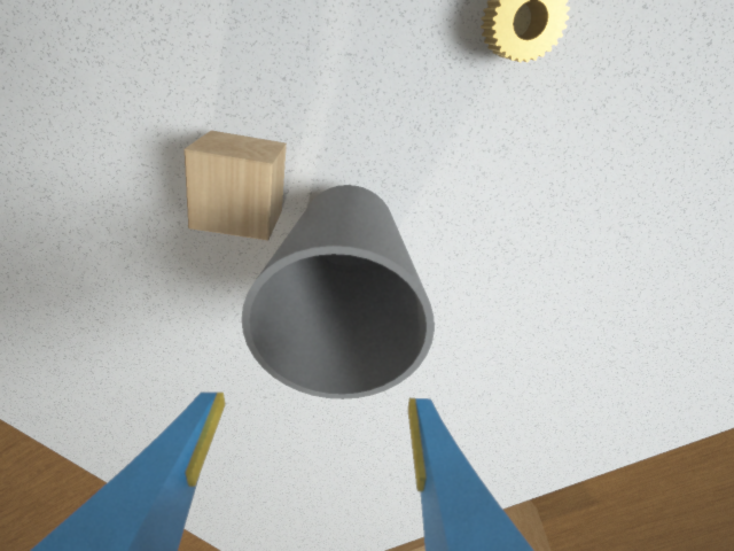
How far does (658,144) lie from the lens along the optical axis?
8.47 inches

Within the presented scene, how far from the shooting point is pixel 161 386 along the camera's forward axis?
30.6cm

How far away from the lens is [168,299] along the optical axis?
0.874 feet

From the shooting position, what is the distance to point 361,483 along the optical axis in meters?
0.366

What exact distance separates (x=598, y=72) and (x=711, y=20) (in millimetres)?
49

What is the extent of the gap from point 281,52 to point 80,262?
0.172 m

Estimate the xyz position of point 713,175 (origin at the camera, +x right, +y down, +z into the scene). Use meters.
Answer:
(0.183, -0.053, 0.223)

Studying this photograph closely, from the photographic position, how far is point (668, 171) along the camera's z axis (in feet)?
0.730

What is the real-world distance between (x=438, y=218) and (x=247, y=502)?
0.313 metres

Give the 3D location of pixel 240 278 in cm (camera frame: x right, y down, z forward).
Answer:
(-7.7, 0.2, 25.8)

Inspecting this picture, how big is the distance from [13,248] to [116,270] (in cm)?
5.8

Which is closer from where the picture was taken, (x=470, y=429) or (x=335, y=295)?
(x=335, y=295)

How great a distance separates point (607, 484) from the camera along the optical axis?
1.387 m

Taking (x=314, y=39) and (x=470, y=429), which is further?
(x=470, y=429)

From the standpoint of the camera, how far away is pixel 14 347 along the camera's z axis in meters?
0.288

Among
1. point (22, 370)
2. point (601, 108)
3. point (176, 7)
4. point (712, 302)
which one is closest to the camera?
point (176, 7)

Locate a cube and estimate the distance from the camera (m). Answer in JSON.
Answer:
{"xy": [234, 184], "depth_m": 0.188}

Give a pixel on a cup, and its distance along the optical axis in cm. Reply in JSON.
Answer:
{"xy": [340, 301], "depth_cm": 22.4}

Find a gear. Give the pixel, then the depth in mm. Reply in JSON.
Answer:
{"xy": [535, 35], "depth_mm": 177}

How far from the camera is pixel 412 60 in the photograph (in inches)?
7.72
